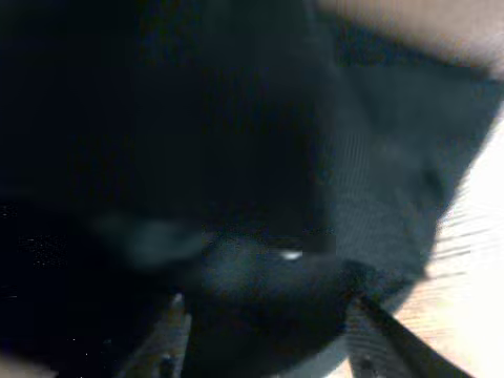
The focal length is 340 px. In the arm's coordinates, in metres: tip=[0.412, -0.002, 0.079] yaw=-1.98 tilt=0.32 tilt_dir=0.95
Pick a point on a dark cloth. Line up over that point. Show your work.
Dark cloth: at (228, 119)
Going straight down, the gripper lands at: (313, 210)
Gap right in the image ≈ -0.041 m
Gap up in the image ≈ 0.041 m
Image right, in the arm's axes = (cos(yaw), sin(yaw)) = (cos(-1.98), sin(-1.98)) = (-0.398, -0.917)
Image up, in the arm's axes = (-sin(yaw), cos(yaw)) = (0.917, -0.398)
Move = gap right × image right + gap up × image up = -0.041 × (-0.398, -0.917) + 0.041 × (0.917, -0.398) = (0.054, 0.021) m
Goal = tip + move = (0.412, -0.002) + (0.054, 0.021) = (0.466, 0.019) m
Distance to move = √(0.054² + 0.021²) = 0.058 m
Lined up to begin with (within 0.02 m)? 0.058 ≥ 0.02, so no
